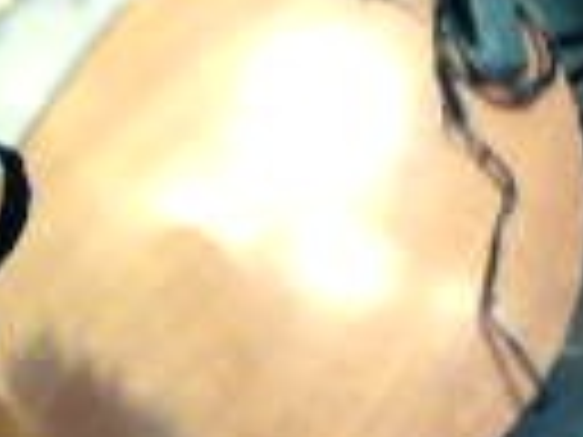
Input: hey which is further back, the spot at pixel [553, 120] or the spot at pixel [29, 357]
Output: The spot at pixel [553, 120]
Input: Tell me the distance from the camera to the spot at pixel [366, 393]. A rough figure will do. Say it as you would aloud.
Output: Twenty-seven centimetres
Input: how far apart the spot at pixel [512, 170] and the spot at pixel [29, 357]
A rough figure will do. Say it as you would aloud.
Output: Forty-four centimetres
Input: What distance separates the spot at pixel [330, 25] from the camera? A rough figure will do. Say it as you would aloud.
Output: Thirty centimetres
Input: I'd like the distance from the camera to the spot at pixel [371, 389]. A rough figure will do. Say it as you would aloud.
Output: Twenty-seven centimetres
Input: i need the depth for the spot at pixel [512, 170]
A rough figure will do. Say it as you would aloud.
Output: Thirty-one centimetres
